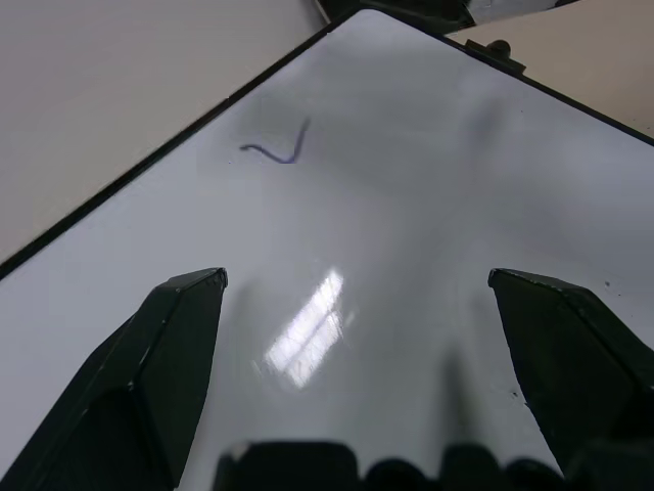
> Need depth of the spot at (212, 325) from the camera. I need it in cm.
9.1
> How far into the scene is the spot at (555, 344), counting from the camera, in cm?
7.6
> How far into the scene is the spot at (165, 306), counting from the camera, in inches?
2.8
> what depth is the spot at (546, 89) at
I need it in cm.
20.0
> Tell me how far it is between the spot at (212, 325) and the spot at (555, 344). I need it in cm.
7.1
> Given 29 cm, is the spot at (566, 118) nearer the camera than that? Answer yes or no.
Yes.
